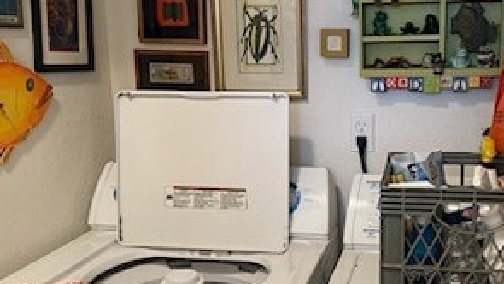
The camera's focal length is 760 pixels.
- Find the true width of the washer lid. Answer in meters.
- Roughly 0.43 meters.
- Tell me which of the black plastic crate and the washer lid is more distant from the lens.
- The washer lid.
